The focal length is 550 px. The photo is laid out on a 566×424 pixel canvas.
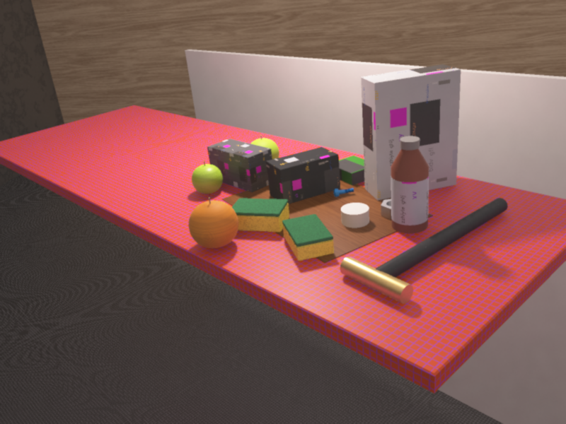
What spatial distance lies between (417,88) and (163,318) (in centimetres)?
159.6

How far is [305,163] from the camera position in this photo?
1030mm

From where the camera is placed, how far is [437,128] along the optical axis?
0.994 m

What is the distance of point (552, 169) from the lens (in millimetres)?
1217

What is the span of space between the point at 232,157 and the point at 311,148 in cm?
28.2

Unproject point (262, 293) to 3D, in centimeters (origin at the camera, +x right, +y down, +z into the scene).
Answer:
(-3.0, 11.8, 79.7)

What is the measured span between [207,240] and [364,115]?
1.212 ft

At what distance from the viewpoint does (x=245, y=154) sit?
43.39 inches

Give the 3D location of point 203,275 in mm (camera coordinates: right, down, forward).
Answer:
(-361, 290, 2500)

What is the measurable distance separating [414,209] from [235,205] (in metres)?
0.309

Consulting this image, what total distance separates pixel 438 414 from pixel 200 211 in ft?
3.730

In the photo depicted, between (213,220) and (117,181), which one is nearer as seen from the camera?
(213,220)

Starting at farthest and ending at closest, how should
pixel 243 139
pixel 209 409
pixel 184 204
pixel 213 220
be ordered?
pixel 209 409, pixel 243 139, pixel 184 204, pixel 213 220

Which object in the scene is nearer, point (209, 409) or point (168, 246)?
point (168, 246)

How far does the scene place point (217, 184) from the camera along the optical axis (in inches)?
43.84

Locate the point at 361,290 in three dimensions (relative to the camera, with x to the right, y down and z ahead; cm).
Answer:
(10.8, 10.8, 76.3)

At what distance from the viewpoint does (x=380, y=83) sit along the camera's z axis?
0.933 m

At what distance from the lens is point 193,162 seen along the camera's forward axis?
52.23 inches

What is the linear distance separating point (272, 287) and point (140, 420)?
1.175 m

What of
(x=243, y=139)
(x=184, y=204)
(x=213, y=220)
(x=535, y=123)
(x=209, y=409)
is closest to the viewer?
(x=213, y=220)

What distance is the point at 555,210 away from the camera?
0.921 metres

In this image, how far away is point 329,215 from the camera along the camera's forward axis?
38.68 inches
